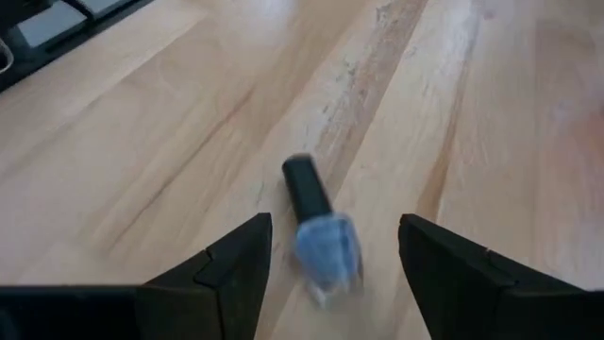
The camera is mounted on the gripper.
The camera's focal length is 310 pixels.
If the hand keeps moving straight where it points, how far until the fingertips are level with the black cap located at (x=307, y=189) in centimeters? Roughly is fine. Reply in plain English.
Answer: 3 cm in the pointing direction.
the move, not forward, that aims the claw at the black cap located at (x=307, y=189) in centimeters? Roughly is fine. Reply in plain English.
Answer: Roughly 1 cm to the left and 0 cm up.
